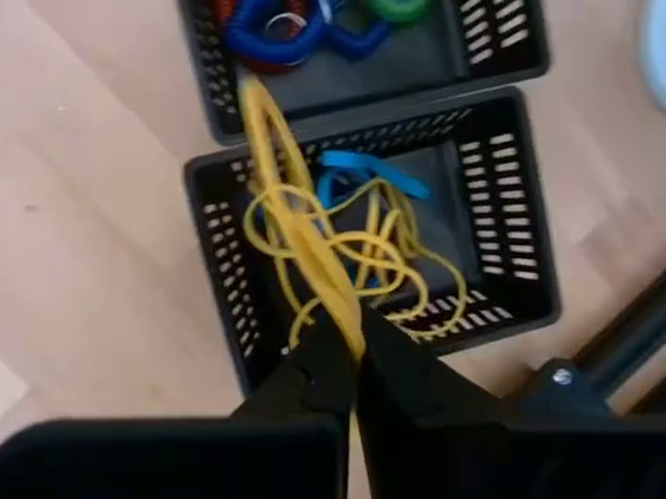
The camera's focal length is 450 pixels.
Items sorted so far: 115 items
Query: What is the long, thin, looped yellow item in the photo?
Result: A yellow cord
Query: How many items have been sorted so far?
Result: 115 items
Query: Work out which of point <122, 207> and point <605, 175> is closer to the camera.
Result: point <122, 207>
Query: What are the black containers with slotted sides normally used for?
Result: Storing and sorting small items
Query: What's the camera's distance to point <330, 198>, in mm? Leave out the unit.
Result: 221
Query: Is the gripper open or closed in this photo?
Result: The gripper is closed, pinching something between its fingers.
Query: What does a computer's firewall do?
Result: It monitors network traffic and blocks connections that aren't allowed.
